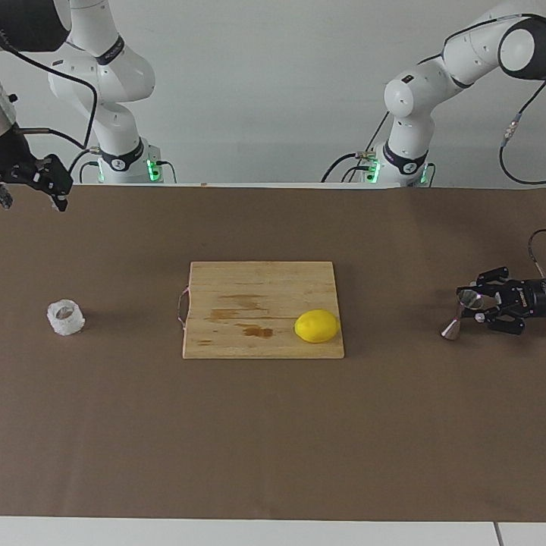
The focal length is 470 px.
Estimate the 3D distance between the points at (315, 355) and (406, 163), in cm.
65.9
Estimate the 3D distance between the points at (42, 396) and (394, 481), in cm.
67.6
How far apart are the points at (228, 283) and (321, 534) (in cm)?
52.0
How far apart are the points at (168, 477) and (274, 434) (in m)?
0.203
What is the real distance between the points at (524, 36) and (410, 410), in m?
0.702
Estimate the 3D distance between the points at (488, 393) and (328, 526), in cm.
41.0
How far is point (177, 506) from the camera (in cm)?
79.3
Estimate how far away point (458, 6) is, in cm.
148.7
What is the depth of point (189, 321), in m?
0.985
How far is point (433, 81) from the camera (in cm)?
109.7
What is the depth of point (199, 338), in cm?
96.1
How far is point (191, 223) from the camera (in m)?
1.172
